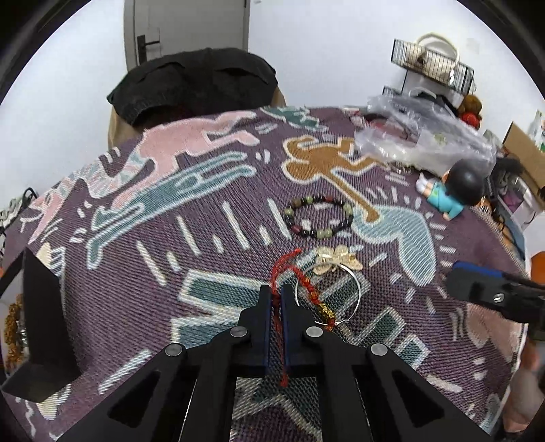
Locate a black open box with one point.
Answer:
(41,323)

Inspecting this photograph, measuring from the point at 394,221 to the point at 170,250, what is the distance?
0.766 ft

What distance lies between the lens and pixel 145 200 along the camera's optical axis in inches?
8.26

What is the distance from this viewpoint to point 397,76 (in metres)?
0.52

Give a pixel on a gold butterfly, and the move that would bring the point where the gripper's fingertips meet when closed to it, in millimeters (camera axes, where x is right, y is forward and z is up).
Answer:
[336,260], offset (52, 38, 15)

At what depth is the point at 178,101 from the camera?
1.313 feet

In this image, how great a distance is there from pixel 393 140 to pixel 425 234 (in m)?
0.18

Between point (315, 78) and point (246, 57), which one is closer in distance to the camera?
point (246, 57)

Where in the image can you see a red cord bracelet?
[308, 286]

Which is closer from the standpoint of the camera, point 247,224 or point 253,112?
point 247,224

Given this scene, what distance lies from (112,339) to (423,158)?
1.330 feet

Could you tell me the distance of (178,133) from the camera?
287 millimetres

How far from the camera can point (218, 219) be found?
7.73 inches

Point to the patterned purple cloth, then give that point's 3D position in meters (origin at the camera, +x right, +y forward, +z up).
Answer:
(136, 289), at (-0.115, 0.144, -0.044)

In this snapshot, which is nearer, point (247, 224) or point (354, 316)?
point (354, 316)

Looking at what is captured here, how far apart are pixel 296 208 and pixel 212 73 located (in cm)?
49.3

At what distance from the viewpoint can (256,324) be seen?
8.7 centimetres

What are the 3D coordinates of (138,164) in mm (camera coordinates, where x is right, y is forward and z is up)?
(-206, 256, 109)

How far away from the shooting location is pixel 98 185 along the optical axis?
229mm

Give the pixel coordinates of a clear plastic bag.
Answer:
(419, 136)

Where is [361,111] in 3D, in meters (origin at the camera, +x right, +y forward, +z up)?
(0.228, 0.445, 0.328)

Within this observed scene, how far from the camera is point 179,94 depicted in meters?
0.39
